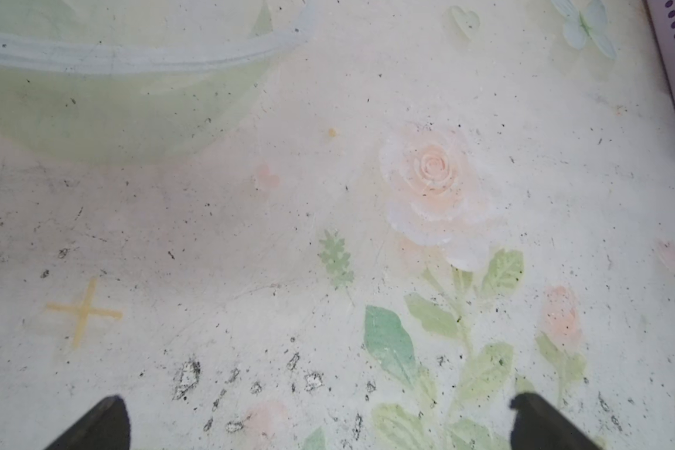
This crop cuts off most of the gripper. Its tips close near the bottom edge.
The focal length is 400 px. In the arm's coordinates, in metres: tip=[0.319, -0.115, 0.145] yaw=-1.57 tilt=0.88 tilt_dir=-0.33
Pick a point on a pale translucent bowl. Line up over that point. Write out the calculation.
Pale translucent bowl: at (80, 101)
Going straight down, the gripper lands at: (226, 386)
Error right in the image ≈ -0.092 m
Error up in the image ≈ 0.139 m
Image right, in the arm's axes = (cos(yaw), sin(yaw)) = (cos(-1.57), sin(-1.57)) = (0.001, -1.000)
Image up, in the arm's axes = (-sin(yaw), cos(yaw)) = (1.000, 0.001)
Move = error right · image right + error up · image up = -0.092 · (0.001, -1.000) + 0.139 · (1.000, 0.001) = (0.139, 0.092) m
Target = tip + move = (0.319, -0.115) + (0.139, 0.092) = (0.458, -0.023) m
Distance to move = √(0.139² + 0.092²) = 0.167 m
Lined up to begin with (within 0.02 m)? 0.167 ≥ 0.02, so no
